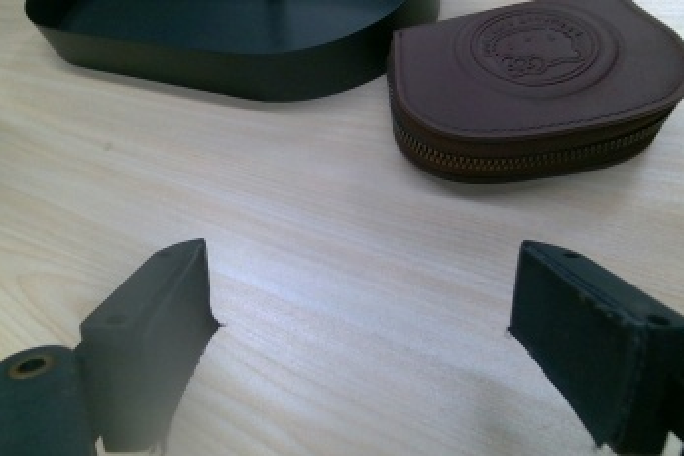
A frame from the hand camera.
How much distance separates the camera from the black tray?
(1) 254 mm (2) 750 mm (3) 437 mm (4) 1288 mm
1
